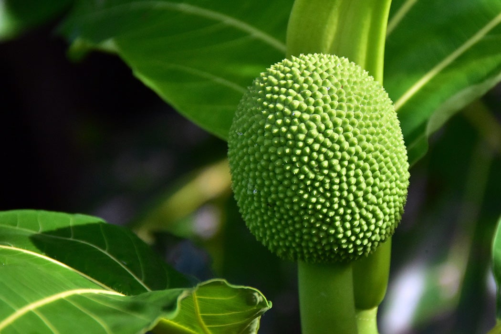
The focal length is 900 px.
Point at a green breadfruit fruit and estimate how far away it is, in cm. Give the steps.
Pixel: (318, 160)
Edges: (301, 55), (334, 261)
Size in pixels = √((334 − 301)² + (261 − 55)²) = 209 px
True size ≈ 7.3 cm
Depth = focal length × true size / size in pixels = 900 × 7.3 / 209 = 31.4 cm
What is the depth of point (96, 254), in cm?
35.3
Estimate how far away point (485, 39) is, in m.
0.374
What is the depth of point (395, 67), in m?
0.379
